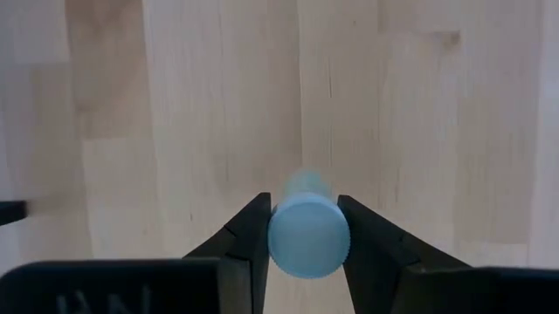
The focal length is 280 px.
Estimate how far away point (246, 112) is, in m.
0.173
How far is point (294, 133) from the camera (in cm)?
17.3
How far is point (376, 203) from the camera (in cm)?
17.6
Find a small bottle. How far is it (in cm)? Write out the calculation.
Location: (309, 240)
Edge pixels: (269, 224), (347, 224)
Size in pixels = 347 − 269 = 78 px
Physical size ≈ 2.4 cm
Depth = focal length × physical size / size in pixels = 280 × 2.4 / 78 = 8.6 cm
